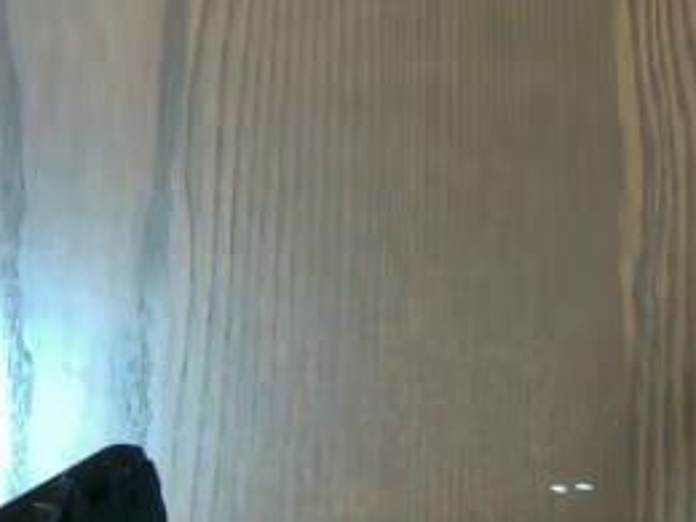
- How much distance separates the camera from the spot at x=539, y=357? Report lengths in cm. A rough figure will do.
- 36 centimetres
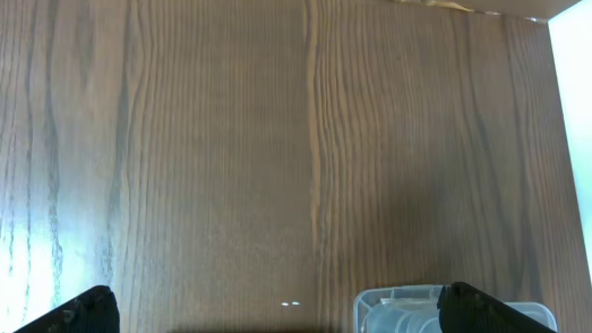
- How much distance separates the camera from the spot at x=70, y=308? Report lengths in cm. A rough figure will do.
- 7 centimetres
